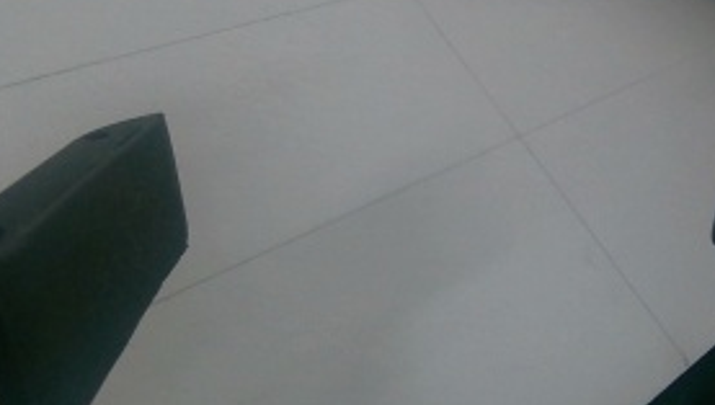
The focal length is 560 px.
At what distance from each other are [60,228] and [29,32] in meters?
0.180

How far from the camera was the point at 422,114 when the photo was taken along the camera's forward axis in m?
0.225

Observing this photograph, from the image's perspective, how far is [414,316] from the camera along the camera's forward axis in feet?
0.611

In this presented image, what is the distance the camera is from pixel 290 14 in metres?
0.238

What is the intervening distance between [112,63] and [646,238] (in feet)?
0.708

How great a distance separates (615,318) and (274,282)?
0.402 ft

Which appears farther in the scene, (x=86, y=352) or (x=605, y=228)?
(x=605, y=228)

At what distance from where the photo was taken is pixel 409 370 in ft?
0.583

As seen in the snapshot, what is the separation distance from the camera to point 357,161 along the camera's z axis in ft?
0.690

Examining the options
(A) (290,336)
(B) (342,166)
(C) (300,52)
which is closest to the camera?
(A) (290,336)

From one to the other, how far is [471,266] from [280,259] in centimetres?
6.7

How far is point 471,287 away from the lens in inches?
7.64

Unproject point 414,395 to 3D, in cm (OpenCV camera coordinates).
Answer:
(1.8, 6.0, 17.4)

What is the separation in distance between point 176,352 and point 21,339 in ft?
0.374

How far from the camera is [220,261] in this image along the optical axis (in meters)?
0.184

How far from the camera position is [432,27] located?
249mm

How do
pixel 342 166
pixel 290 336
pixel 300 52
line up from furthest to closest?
pixel 300 52
pixel 342 166
pixel 290 336

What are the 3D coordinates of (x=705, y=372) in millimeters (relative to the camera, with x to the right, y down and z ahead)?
(127, 62, 193)

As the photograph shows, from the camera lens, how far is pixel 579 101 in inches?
9.60

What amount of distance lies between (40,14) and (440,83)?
154 millimetres

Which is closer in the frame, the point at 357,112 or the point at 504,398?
the point at 504,398

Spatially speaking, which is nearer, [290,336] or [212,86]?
[290,336]

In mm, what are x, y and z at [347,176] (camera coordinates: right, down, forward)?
(-3, -10, 207)
